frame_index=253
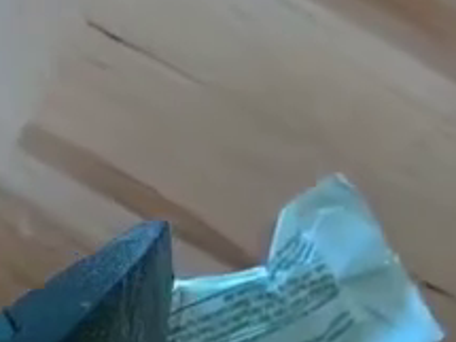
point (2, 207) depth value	4.8 in.
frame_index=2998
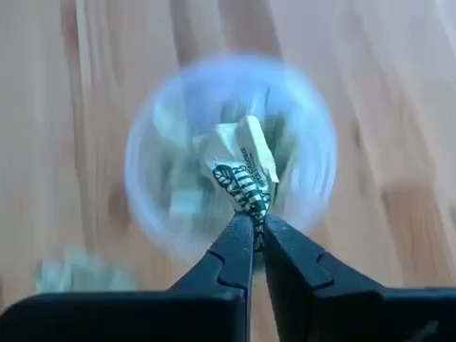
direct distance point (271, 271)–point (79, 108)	9.4 in.
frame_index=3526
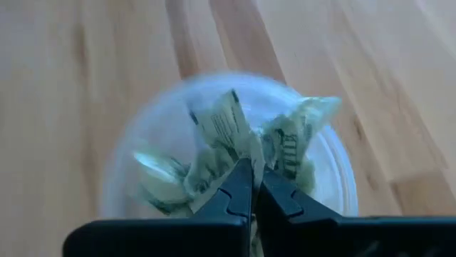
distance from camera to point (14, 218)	7.7 in.
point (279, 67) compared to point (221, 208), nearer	Point (221, 208).
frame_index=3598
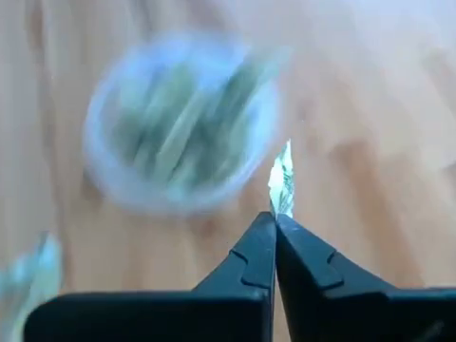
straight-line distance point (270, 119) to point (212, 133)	1.9 in.
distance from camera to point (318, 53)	10.8 in.
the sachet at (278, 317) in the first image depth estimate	4.7 in.
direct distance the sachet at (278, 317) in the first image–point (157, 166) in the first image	1.3 in.
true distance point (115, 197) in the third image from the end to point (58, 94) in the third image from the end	4.3 in.
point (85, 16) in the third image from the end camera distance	11.3 in.
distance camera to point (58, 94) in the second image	10.6 in.
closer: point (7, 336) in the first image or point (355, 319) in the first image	Point (7, 336) in the first image.
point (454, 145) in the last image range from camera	9.8 in.
